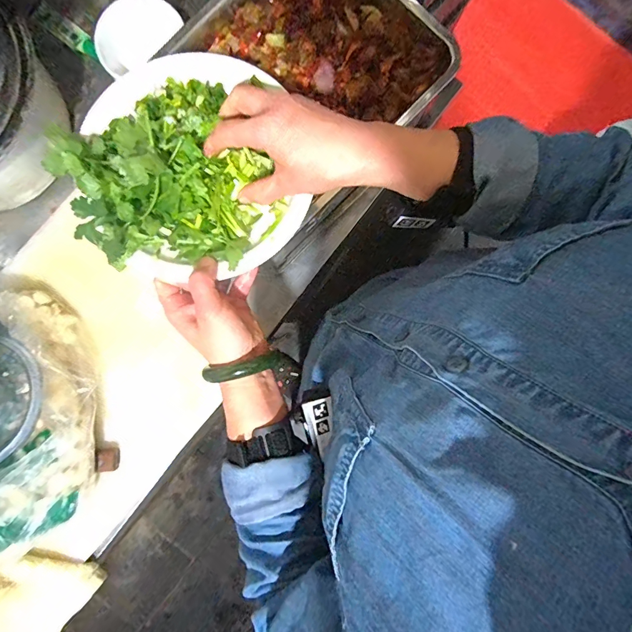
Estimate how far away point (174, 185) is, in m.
0.318
